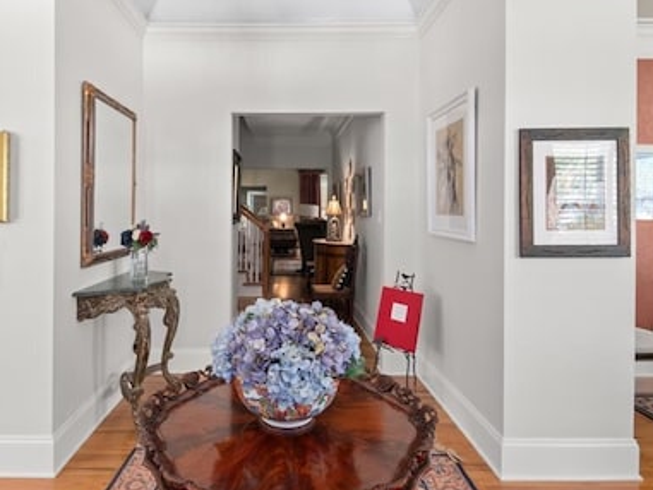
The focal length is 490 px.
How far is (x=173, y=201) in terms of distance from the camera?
13.1ft

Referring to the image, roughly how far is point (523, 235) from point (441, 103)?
1.36 meters

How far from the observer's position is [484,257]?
2.94 meters

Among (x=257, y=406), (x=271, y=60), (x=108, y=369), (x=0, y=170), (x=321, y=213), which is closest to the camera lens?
(x=257, y=406)

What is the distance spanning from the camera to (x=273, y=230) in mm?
9788

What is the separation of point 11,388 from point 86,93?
1.70 metres

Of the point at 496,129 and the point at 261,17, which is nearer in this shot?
the point at 496,129

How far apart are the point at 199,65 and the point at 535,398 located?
3356 mm

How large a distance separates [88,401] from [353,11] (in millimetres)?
3463

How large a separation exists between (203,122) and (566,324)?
2.97m

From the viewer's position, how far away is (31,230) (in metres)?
2.39

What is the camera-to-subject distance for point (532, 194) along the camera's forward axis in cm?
264

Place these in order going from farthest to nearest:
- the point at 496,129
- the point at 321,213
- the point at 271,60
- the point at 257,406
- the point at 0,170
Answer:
the point at 321,213, the point at 271,60, the point at 496,129, the point at 0,170, the point at 257,406

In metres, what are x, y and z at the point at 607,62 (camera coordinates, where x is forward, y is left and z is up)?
(2.65, -1.44, 0.96)

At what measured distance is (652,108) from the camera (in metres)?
4.30

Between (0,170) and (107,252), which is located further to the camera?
(107,252)

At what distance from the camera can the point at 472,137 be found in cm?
301

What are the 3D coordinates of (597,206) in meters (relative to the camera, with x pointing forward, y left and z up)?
(2.70, -1.39, 0.21)

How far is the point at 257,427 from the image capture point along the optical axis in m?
1.53

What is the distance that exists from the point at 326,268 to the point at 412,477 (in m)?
5.07

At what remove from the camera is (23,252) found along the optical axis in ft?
7.84

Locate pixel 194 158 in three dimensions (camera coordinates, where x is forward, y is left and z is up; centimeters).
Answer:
(398, 114, 74)
